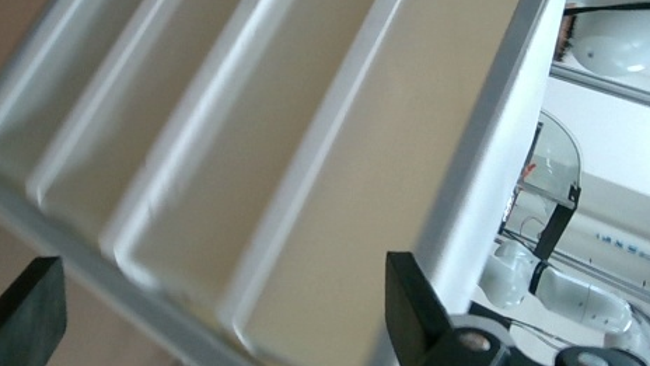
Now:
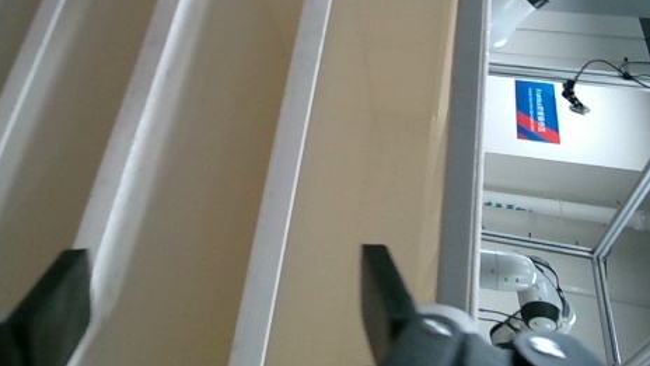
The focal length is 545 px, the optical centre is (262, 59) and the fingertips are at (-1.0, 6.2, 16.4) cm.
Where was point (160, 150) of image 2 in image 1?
[235, 93]
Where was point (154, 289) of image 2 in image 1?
[209, 197]
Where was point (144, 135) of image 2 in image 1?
[225, 78]
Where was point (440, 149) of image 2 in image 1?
[453, 148]
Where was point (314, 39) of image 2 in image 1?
[376, 29]
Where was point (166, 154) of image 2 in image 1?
[239, 97]
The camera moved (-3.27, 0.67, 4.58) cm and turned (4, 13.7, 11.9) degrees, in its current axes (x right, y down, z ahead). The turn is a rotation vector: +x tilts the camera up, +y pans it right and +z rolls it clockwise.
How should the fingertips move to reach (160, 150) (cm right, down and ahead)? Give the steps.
Same point in image 1: (235, 93)
Lens distortion: small
With the camera's turn undone = (235, 93) rotated by (-4, -13.7, -11.9) degrees = (113, 153)
Shift in x = 113 - 160 = -47 px
Pixels from centre = 113 - 262 = -149 px
Depth = (focal length * move right - pixels from centre * move ahead) / shift = (545 * (-3.27) - (-149) * 4.58) / (-47) = (-1782.15 - (-682.42)) / (-47) = -1099.73 / (-47) = 23.4 cm
Right of the camera = (x - centre x) * depth / focal length = (160 - 262) * 23.4 / 545 = -4.4 cm
Down from the camera = (y - centre y) * depth / focal length = (150 - 59) * 23.4 / 545 = 3.9 cm
From the fingertips = (right, down, depth) - fingertips = (-4.4, 3.9, 23.4) - (-1.0, 6.2, 16.4) = (-3.4, -2.3, 7.0) cm
Between the fingers? no
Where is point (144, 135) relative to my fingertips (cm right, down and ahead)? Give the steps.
Same point in image 1: (225, 78)
Lens distortion: small
With the camera's turn undone = (225, 78) rotated by (-4, -13.7, -11.9) degrees = (99, 140)
Shift in x = 99 - 144 = -45 px
Pixels from centre = 99 - 262 = -163 px
Depth = (focal length * move right - pixels from centre * move ahead) / shift = (545 * (-3.27) - (-163) * 4.58) / (-45) = (-1782.15 - (-746.54)) / (-45) = -1035.61 / (-45) = 23.0 cm
Right of the camera = (x - centre x) * depth / focal length = (144 - 262) * 23.0 / 545 = -5.0 cm
Down from the camera = (y - centre y) * depth / focal length = (135 - 59) * 23.0 / 545 = 3.2 cm
From the fingertips = (right, down, depth) - fingertips = (-5.0, 3.2, 23.0) - (-1.0, 6.2, 16.4) = (-4.0, -3.0, 6.6) cm
Between the fingers? no
